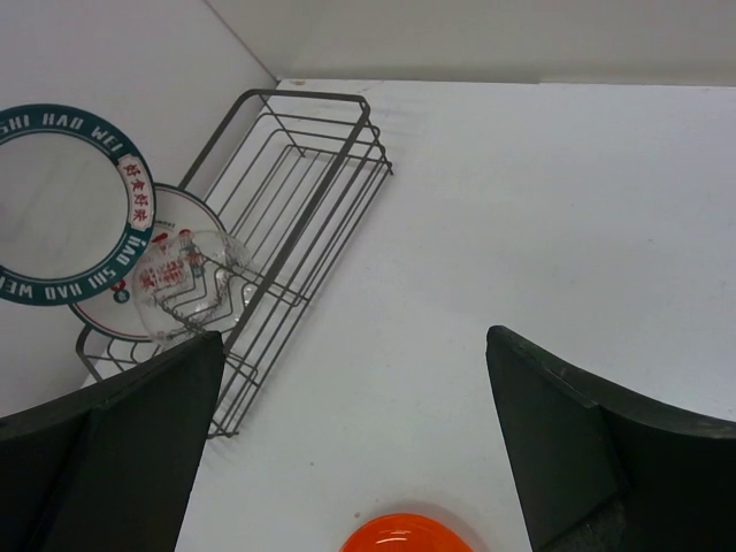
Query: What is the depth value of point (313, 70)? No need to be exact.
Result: Looks like 75 cm.
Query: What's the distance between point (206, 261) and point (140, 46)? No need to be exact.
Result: 38 cm
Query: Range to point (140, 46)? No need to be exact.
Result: Roughly 68 cm.
